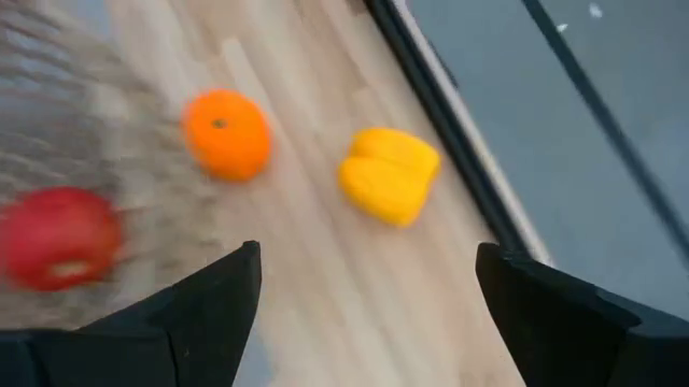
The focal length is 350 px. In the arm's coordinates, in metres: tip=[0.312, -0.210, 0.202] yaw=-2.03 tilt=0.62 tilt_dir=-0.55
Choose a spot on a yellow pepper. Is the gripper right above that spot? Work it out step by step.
Yellow pepper: at (391, 165)
Spot straight below the gripper: (338, 274)
Error right in the picture ~ 0.037 m
Error up in the picture ~ 0.082 m
Picture right, in the arm's axes = (cos(yaw), sin(yaw)) = (cos(-2.03), sin(-2.03)) = (-0.443, -0.896)
Picture up, in the arm's axes = (-sin(yaw), cos(yaw)) = (0.896, -0.443)
Move = error right * picture right + error up * picture up = 0.037 * (-0.443, -0.896) + 0.082 * (0.896, -0.443) = (0.057, -0.069) m
Goal = tip + move = (0.312, -0.210) + (0.057, -0.069) = (0.369, -0.279) m
Distance to move = sqrt(0.057**2 + (-0.069)**2) = 0.089 m
Lined up (within 0.02 m)? 0.089 >= 0.02, so no
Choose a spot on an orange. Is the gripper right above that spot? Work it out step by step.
Orange: at (223, 122)
Spot straight below the gripper: (338, 274)
Error right in the picture ~ -0.097 m
Error up in the picture ~ 0.118 m
Picture right, in the arm's axes = (cos(yaw), sin(yaw)) = (cos(-2.03), sin(-2.03)) = (-0.443, -0.896)
Picture up, in the arm's axes = (-sin(yaw), cos(yaw)) = (0.896, -0.443)
Move = error right * picture right + error up * picture up = -0.097 * (-0.443, -0.896) + 0.118 * (0.896, -0.443) = (0.149, 0.035) m
Goal = tip + move = (0.312, -0.210) + (0.149, 0.035) = (0.461, -0.175) m
Distance to move = sqrt(0.149**2 + 0.035**2) = 0.153 m
Lined up (within 0.02 m)? 0.153 >= 0.02, so no
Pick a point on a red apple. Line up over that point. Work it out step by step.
Red apple: at (60, 227)
Spot straight below the gripper: (338, 274)
Error right in the picture ~ -0.199 m
Error up in the picture ~ 0.029 m
Picture right, in the arm's axes = (cos(yaw), sin(yaw)) = (cos(-2.03), sin(-2.03)) = (-0.443, -0.896)
Picture up, in the arm's axes = (-sin(yaw), cos(yaw)) = (0.896, -0.443)
Move = error right * picture right + error up * picture up = -0.199 * (-0.443, -0.896) + 0.029 * (0.896, -0.443) = (0.114, 0.165) m
Goal = tip + move = (0.312, -0.210) + (0.114, 0.165) = (0.426, -0.045) m
Distance to move = sqrt(0.114**2 + 0.165**2) = 0.201 m
Already lined up (within 0.02 m)? 0.201 >= 0.02, so no
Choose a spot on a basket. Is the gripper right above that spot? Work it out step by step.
Basket: at (89, 134)
Spot straight below the gripper: (338, 274)
Error right in the picture ~ -0.222 m
Error up in the picture ~ 0.117 m
Picture right, in the arm's axes = (cos(yaw), sin(yaw)) = (cos(-2.03), sin(-2.03)) = (-0.443, -0.896)
Picture up, in the arm's axes = (-sin(yaw), cos(yaw)) = (0.896, -0.443)
Move = error right * picture right + error up * picture up = -0.222 * (-0.443, -0.896) + 0.117 * (0.896, -0.443) = (0.203, 0.147) m
Goal = tip + move = (0.312, -0.210) + (0.203, 0.147) = (0.515, -0.063) m
Distance to move = sqrt(0.203**2 + 0.147**2) = 0.251 m
Lined up (within 0.02 m)? 0.251 >= 0.02, so no
